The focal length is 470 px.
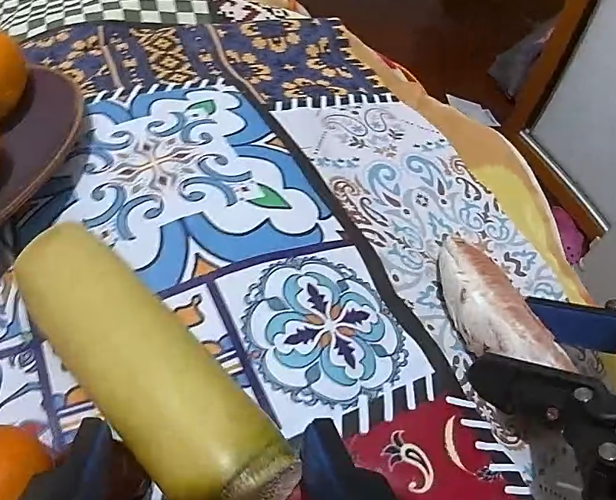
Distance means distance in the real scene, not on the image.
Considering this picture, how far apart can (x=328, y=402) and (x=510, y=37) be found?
199.5 centimetres

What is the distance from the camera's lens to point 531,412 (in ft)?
0.472

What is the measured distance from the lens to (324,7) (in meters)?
1.703

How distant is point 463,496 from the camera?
0.431 ft

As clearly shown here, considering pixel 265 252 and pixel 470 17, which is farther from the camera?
pixel 470 17

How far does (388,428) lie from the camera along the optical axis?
0.143m

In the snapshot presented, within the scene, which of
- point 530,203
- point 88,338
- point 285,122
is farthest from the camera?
point 530,203

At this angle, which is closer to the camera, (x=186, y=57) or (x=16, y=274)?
(x=16, y=274)

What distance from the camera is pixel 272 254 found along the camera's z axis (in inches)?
7.01

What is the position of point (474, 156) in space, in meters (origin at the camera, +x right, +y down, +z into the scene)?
(0.108, -0.061, 0.285)

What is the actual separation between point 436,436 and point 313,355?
5.1 centimetres

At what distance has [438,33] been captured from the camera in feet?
5.845

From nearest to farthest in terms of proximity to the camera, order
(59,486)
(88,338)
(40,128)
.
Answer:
(59,486) → (88,338) → (40,128)

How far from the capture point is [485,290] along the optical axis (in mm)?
176

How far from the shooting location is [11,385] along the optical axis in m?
0.128

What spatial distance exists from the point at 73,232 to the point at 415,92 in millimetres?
277

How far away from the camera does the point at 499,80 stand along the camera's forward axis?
5.058 ft

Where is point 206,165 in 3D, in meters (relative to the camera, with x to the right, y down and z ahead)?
(-0.043, -0.038, 0.201)

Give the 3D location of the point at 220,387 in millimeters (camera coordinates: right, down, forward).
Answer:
(-21, 33, 110)

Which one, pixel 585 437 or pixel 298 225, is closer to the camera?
pixel 585 437

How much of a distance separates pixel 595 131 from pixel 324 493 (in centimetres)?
125.0

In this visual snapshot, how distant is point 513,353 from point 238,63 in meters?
0.233

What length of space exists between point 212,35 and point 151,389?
0.833ft
